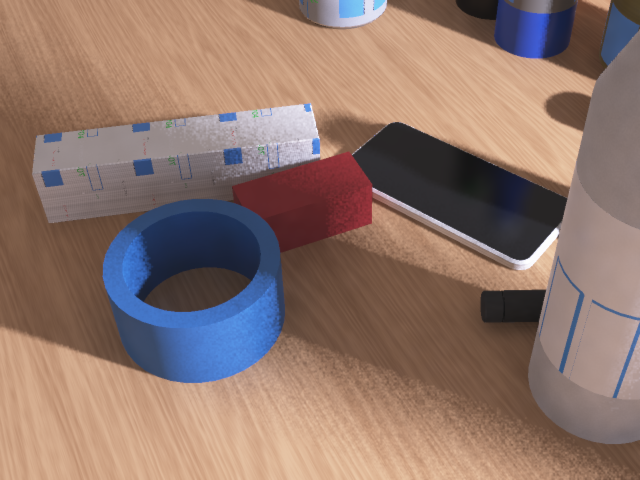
> I'm wondering whether the block @ 310,200 is less wide than 0.07 m.
Yes.
> How far is the phone @ 462,195 from the roll of tape @ 183,249 in m? Reply in plain English.
Around 0.183 m, point to point.
> Along its longest axis, how long is the block @ 310,200 in m? Reply in plain English.
close to 0.071 m
> Wider than 0.05 m? I mean the roll of tape @ 183,249.
Yes.
> Along the viewing direction, how far away is the phone @ 462,195 in m? Reply in plain English.
0.578 m or so.
> Where along the depth axis is the block @ 310,200, counting from the camera in m? Reply in plain English.
Maybe 0.542 m.
